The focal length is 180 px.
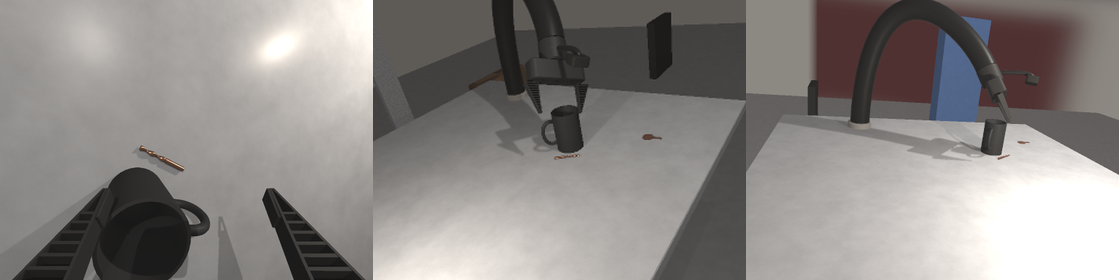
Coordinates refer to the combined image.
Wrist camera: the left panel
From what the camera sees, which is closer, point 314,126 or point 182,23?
point 182,23

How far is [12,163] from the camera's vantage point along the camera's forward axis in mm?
198

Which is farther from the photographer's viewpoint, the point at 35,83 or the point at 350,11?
the point at 350,11

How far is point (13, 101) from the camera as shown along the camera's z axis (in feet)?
0.64

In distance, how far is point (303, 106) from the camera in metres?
0.33

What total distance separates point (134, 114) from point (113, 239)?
0.463 feet

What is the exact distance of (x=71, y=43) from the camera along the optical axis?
208 millimetres

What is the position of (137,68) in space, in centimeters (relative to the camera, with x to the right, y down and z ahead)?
(-6.2, -9.0, 23.3)

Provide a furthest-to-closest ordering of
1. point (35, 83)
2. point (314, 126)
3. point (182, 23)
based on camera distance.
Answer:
point (314, 126) → point (182, 23) → point (35, 83)

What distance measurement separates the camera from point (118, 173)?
0.765 ft

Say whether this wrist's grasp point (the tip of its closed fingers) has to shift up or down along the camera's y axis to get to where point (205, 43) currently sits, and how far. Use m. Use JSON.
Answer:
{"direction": "up", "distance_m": 0.172}

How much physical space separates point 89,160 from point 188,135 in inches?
5.08

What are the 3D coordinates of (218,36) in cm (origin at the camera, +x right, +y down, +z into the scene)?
(4.6, -14.8, 26.5)

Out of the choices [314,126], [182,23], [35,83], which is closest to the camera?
[35,83]

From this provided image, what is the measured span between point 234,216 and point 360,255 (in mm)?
355

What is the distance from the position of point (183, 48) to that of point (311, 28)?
0.24 metres

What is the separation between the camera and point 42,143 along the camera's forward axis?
0.674 feet

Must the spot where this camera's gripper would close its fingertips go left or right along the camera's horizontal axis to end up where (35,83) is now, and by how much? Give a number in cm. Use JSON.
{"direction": "left", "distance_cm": 16.4}

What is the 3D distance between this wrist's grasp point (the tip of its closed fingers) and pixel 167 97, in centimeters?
15.4

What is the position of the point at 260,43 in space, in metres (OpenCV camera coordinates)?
(0.116, -0.152, 0.289)

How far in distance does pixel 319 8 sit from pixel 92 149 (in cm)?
43.4

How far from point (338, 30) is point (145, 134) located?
403mm

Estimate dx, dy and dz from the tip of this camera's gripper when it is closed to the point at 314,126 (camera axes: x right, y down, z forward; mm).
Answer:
(231, -62, 210)

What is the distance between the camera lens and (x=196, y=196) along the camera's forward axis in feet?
0.89

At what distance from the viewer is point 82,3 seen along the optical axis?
0.686ft

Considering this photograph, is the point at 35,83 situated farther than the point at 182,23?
No

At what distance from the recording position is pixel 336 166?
1.197 feet
